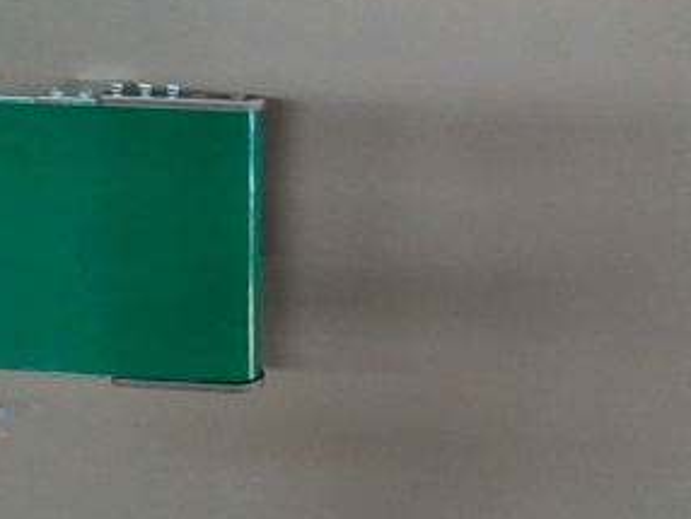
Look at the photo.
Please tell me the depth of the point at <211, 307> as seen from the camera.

about 50.3 centimeters

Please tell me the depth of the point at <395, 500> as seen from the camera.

about 61.1 centimeters

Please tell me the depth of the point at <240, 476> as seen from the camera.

about 61.3 centimeters

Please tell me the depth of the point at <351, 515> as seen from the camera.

about 61.7 centimeters

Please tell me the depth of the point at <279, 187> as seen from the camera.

about 54.7 centimeters

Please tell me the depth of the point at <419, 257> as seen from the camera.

about 55.5 centimeters

